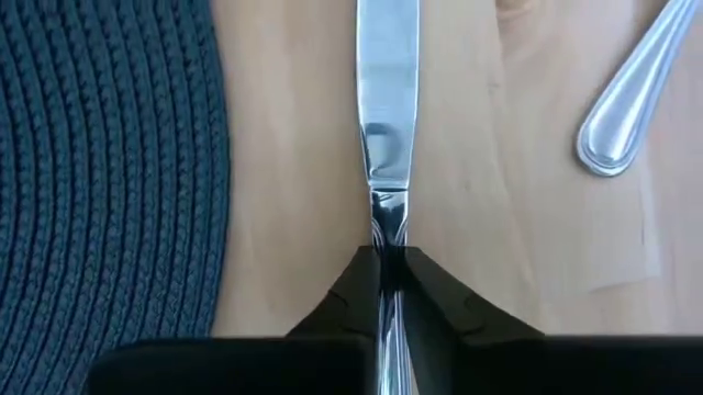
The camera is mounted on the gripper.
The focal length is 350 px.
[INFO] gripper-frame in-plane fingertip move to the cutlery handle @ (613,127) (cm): 7.2 right, then 3.8 up
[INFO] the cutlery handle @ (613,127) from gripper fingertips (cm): 8.3
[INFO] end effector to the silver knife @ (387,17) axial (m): 0.021
